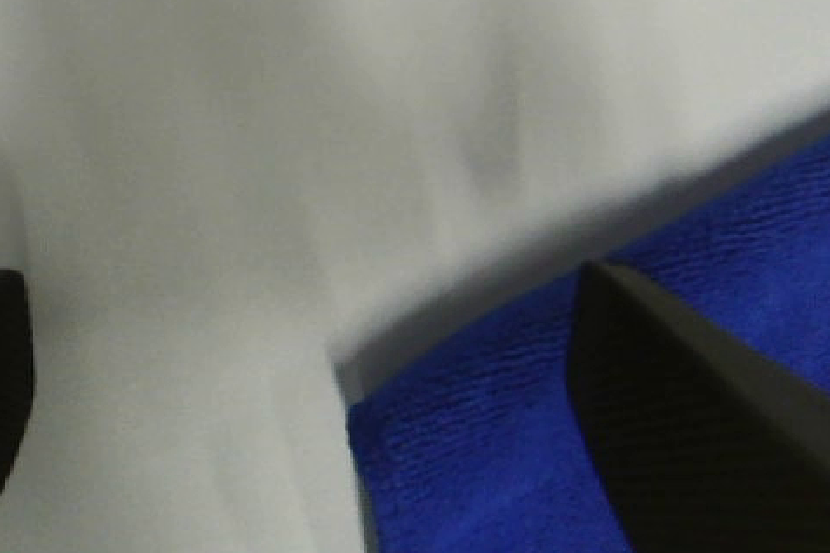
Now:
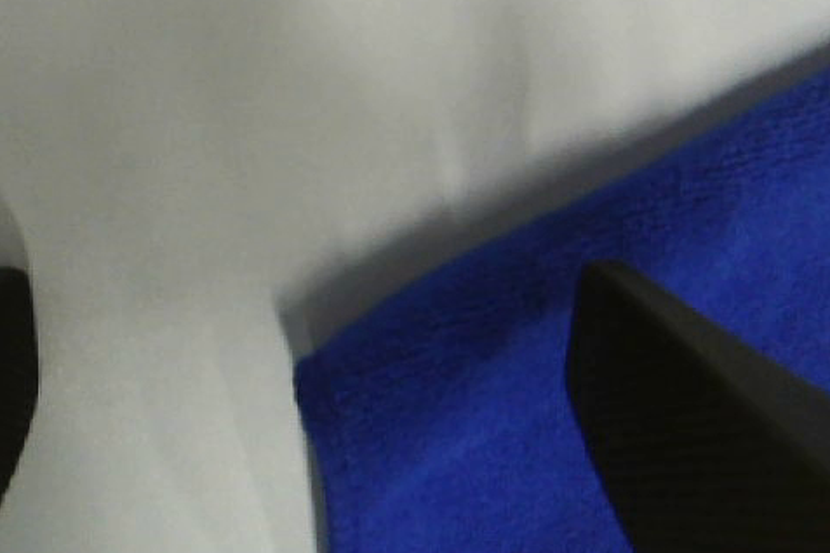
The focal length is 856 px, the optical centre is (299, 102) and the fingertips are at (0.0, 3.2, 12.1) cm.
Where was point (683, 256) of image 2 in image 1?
[717, 307]
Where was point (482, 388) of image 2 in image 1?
[527, 437]
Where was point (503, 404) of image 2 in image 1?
[548, 453]
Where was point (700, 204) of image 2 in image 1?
[731, 256]
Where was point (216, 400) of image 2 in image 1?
[271, 443]
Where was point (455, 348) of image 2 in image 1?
[499, 396]
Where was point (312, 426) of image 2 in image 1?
[365, 471]
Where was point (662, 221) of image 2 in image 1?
[694, 273]
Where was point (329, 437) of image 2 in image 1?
[381, 481]
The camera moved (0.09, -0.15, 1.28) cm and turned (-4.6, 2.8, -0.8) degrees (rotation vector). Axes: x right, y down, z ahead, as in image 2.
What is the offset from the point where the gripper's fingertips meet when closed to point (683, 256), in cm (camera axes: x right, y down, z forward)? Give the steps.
Match in image 1: (717, 307)
Lens distortion: small
Corrected for the turn = (717, 307) rotated by (4.6, -2.8, 0.8) degrees = (658, 237)
Disparity in x = 658 − 683 = -25 px
Pixels from centre = 658 − 299 = 359 px
Depth = (focal length × move right − pixels from centre × move ahead) ÷ disparity = (856 × 0.09 − 359 × 1.28) ÷ (-25) = (77.04 − 459.52) ÷ (-25) = -382.48 ÷ (-25) = 15.3 cm
Right of the camera = (x − centre x) × depth ÷ focal length = (683 − 299) × 15.3 ÷ 856 = 6.9 cm
Down from the camera = (y − centre y) × depth ÷ focal length = (256 − 102) × 15.3 ÷ 856 = 2.8 cm
Offset = (right, down, depth) − fingertips = (6.9, 2.8, 15.3) − (0.0, 3.2, 12.1) = (6.9, -0.4, 3.2) cm
If I closed now, would that point be between the fingertips? no
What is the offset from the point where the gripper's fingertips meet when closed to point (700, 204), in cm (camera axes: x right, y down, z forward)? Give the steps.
Match in image 1: (731, 256)
Lens distortion: small
Corrected for the turn = (731, 256) rotated by (4.6, -2.8, 0.8) degrees = (674, 189)
Disparity in x = 674 − 700 = -26 px
Pixels from centre = 674 − 299 = 375 px
Depth = (focal length × move right − pixels from centre × move ahead) ÷ disparity = (856 × 0.09 − 375 × 1.28) ÷ (-26) = (77.04 − 480) ÷ (-26) = -402.96 ÷ (-26) = 15.5 cm
Right of the camera = (x − centre x) × depth ÷ focal length = (700 − 299) × 15.5 ÷ 856 = 7.3 cm
Down from the camera = (y − centre y) × depth ÷ focal length = (204 − 102) × 15.5 ÷ 856 = 1.8 cm
Offset = (right, down, depth) − fingertips = (7.3, 1.8, 15.5) − (0.0, 3.2, 12.1) = (7.3, -1.4, 3.4) cm
If I closed now, would that point be between the fingertips? no
